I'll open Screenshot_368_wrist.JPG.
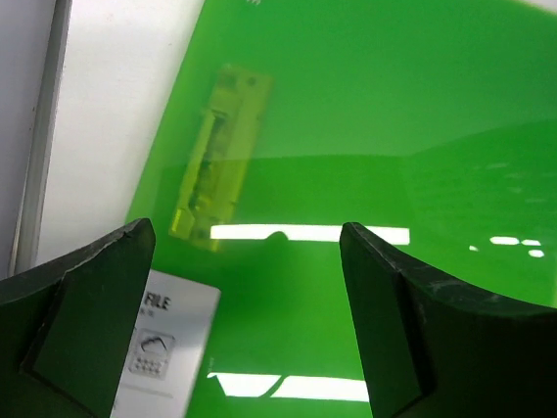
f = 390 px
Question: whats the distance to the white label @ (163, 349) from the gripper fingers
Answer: 7.6 cm.

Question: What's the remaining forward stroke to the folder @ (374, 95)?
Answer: 9.8 cm.

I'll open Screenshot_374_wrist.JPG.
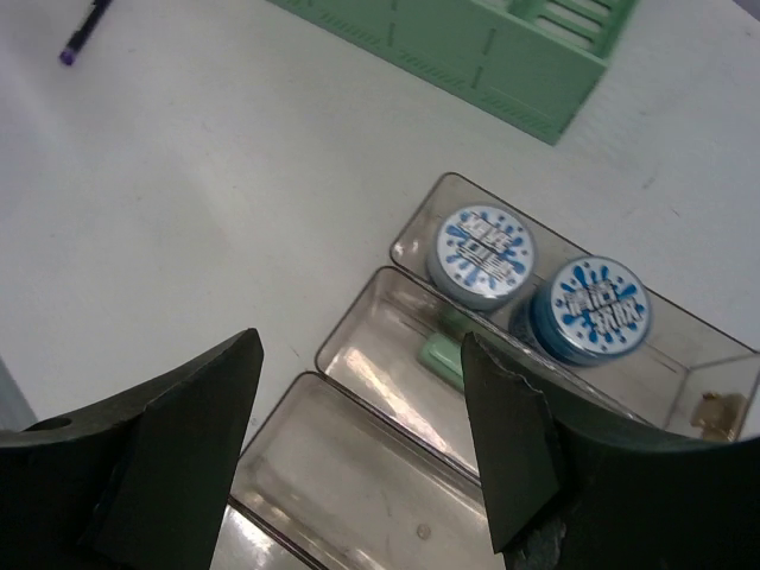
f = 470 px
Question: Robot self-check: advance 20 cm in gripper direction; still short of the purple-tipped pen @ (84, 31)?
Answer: Yes.

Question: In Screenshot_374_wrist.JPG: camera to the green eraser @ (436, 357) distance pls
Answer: 31.0 cm.

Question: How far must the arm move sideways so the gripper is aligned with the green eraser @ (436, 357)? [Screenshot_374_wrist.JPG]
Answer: 4.3 cm right.

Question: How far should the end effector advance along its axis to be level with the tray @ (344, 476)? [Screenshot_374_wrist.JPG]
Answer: 1.5 cm.

